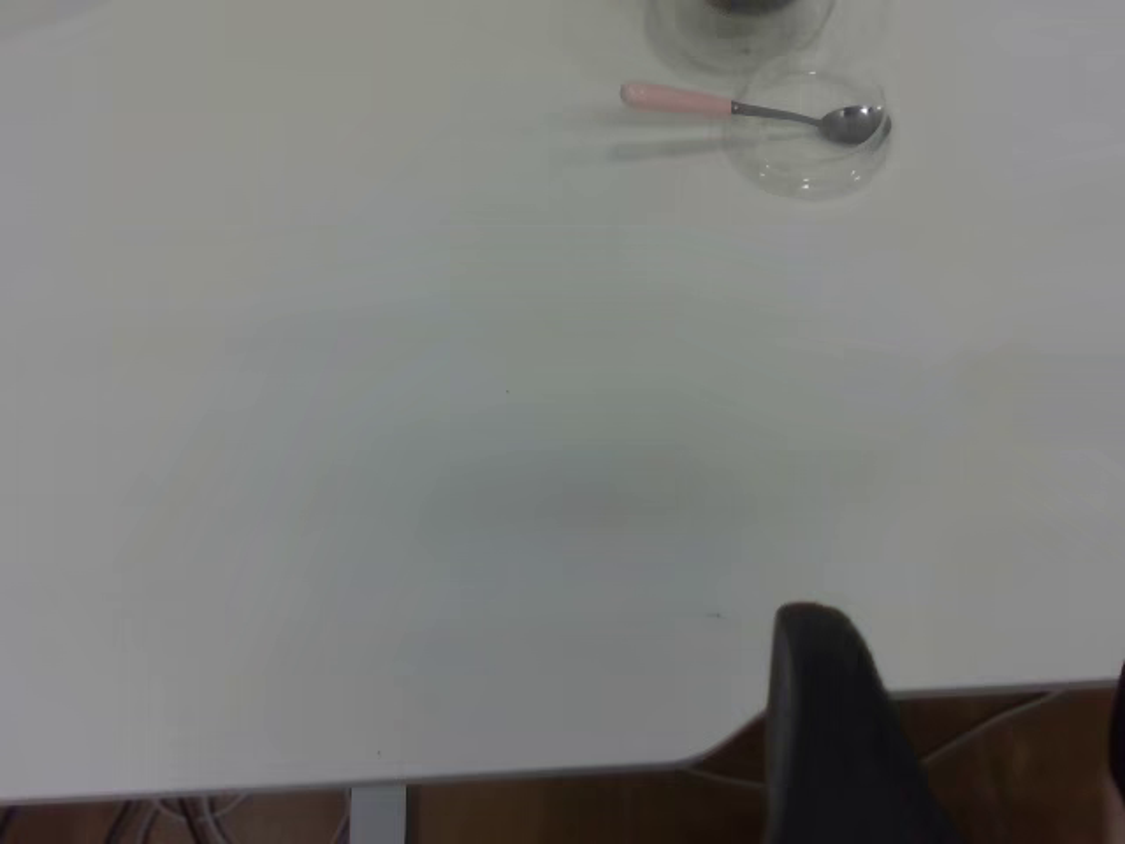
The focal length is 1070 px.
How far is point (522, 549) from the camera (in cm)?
49.0
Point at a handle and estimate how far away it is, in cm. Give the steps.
Pixel: (638, 95)
Edge pixels: (620, 94), (732, 105)
Apparent size = √((732 - 620)² + (105 - 94)²) = 113 px
Real size ≈ 6.3 cm
Depth = focal length × real size / apparent size = 1070 × 6.3 / 113 = 59.7 cm
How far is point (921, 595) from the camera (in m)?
0.477
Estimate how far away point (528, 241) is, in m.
0.564
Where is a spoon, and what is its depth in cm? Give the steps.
Pixel: (849, 123)
Edge pixels: (623, 101), (877, 126)
Apparent size = √((877 - 623)² + (126 - 101)²) = 255 px
Real size ≈ 13.8 cm
Depth = focal length × real size / apparent size = 1070 × 13.8 / 255 = 57.9 cm
